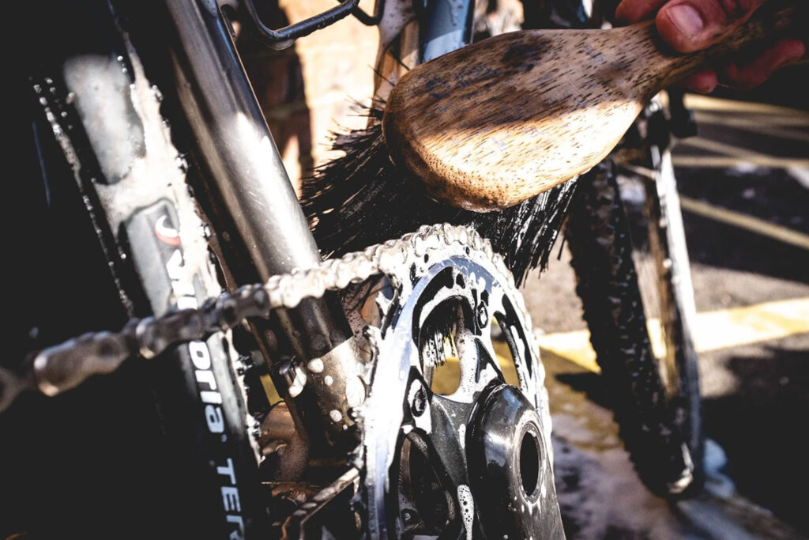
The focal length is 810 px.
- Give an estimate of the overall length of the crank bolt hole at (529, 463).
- roughly 0.025m
